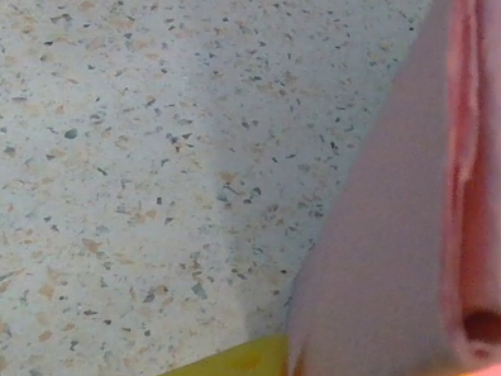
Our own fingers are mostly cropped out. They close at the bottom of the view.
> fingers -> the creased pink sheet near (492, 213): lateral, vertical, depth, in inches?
0.6 right; 2.0 up; 1.2 back
